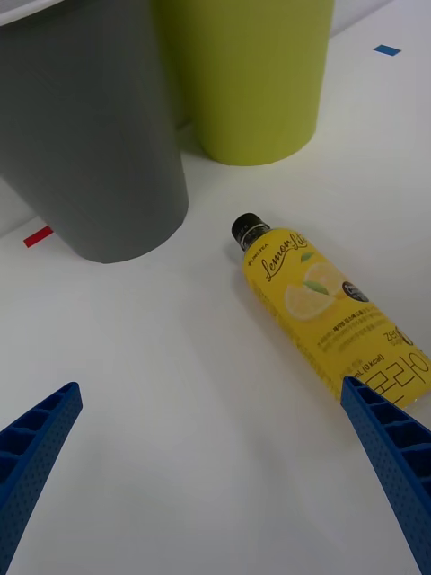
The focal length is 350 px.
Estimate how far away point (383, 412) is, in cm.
11.5
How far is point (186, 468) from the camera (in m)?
0.257
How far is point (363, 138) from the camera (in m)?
0.428
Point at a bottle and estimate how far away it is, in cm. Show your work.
Location: (331, 322)
Edge pixels: (294, 343), (353, 284)
Size in the image = sqrt((353 - 294)^2 + (343 - 284)^2) = 83 px
Actual size: about 5.9 cm
Depth = focal length * actual size / size in the image = 350 * 5.9 / 83 = 24.9 cm
